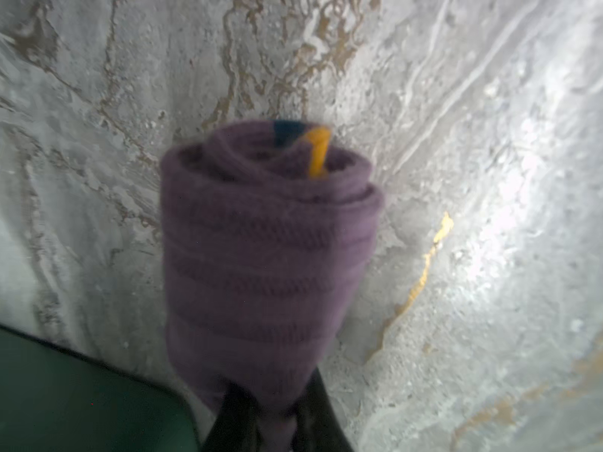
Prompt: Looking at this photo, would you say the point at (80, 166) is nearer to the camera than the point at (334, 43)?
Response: no

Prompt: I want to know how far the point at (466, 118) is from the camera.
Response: 70 mm

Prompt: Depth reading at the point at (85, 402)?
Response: 150 mm

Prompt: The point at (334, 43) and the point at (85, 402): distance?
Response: 222 mm

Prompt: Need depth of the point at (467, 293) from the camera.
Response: 87 mm

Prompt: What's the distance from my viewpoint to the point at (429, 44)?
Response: 66 mm

